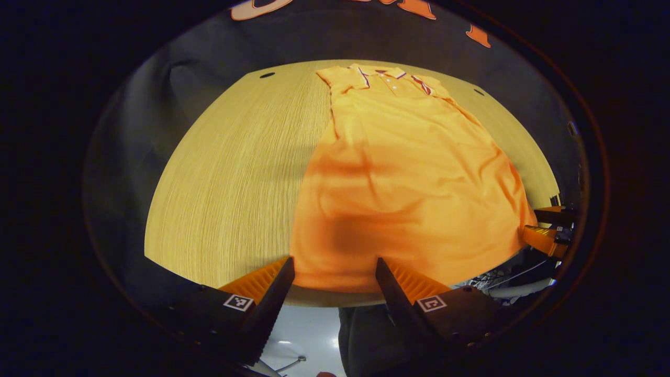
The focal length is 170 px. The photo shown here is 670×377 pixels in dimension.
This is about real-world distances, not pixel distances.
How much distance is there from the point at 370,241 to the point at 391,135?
0.528 ft

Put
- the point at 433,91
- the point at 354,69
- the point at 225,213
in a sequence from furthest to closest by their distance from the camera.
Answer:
the point at 354,69 → the point at 433,91 → the point at 225,213

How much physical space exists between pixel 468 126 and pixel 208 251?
471 mm

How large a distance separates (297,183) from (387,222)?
0.110m

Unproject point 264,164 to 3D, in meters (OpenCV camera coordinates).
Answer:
(-0.093, -0.040, 0.205)

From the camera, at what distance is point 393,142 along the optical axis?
0.206m

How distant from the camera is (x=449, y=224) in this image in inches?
5.87

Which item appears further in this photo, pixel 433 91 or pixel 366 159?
pixel 433 91

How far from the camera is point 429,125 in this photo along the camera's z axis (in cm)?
22.2

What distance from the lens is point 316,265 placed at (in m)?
0.143

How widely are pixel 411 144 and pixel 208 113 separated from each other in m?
0.500

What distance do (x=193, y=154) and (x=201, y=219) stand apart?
0.167 m

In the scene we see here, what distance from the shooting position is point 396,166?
0.188 meters

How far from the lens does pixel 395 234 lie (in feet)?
0.500

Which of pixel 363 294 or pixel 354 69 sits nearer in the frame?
pixel 363 294

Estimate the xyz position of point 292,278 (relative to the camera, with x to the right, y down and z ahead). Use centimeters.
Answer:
(-3.9, 9.0, 13.1)

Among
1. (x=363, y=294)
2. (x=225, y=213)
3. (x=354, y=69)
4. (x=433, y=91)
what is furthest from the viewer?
(x=354, y=69)

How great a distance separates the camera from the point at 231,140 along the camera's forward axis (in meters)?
0.238

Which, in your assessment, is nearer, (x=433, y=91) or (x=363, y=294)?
(x=363, y=294)

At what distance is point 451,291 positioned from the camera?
6.4 centimetres

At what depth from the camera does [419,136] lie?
0.689 feet

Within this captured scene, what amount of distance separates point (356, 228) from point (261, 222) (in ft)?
0.332

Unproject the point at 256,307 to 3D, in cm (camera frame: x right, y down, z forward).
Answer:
(-4.3, 7.2, 6.3)
